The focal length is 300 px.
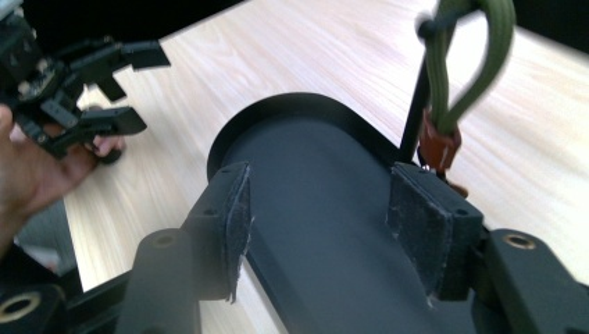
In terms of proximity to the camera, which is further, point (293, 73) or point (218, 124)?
point (293, 73)

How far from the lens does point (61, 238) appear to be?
1.040 meters

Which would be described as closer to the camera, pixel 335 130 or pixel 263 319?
pixel 263 319

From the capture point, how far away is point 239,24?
45.5 cm

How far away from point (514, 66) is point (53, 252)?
132.5cm

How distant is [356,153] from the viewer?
297 mm

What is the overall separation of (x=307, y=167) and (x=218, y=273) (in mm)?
225

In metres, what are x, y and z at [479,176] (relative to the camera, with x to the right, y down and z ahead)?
(0.168, 0.007, 0.270)

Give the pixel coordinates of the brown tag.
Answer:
[436, 148]

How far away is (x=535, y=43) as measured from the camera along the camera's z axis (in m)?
0.355

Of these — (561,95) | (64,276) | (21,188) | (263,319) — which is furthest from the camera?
(64,276)

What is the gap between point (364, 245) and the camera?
0.246 meters

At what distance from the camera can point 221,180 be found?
9.2 cm

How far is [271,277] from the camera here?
24.1 centimetres

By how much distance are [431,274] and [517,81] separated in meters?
0.347

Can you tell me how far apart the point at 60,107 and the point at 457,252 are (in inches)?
11.03

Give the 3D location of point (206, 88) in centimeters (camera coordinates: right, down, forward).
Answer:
(-11.0, -10.1, 38.2)

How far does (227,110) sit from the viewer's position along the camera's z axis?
1.164ft
